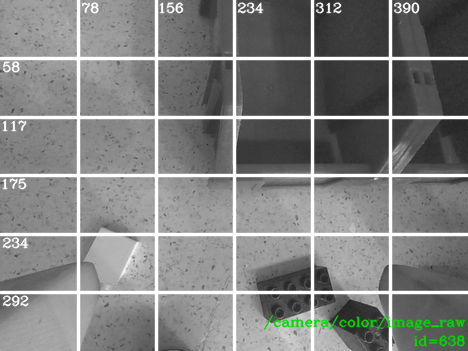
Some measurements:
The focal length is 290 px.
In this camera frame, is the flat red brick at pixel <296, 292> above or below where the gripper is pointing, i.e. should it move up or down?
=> Down
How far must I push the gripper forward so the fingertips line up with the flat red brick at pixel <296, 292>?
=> Around 108mm
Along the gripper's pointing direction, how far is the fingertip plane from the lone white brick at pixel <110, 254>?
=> Around 103mm
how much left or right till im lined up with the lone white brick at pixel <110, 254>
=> Left by 102mm
